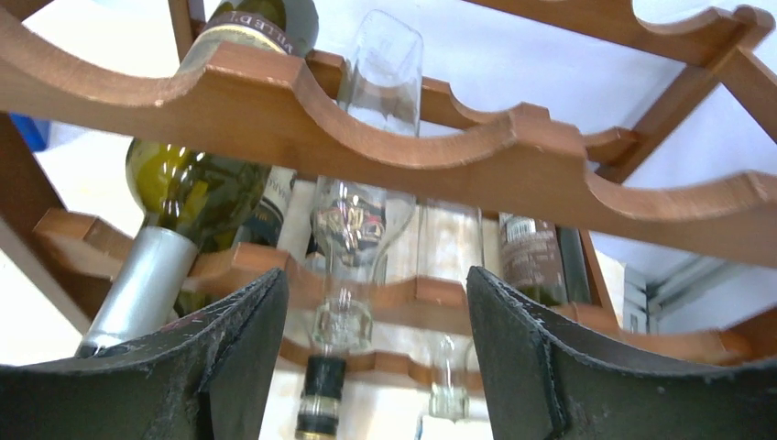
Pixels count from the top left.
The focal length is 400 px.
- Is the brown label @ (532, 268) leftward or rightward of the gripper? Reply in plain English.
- In the photo, the brown label @ (532, 268) is found to the right of the gripper.
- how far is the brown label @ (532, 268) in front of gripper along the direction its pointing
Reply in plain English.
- The approach depth from the fingertips to the brown label @ (532, 268) is about 11.4 centimeters.
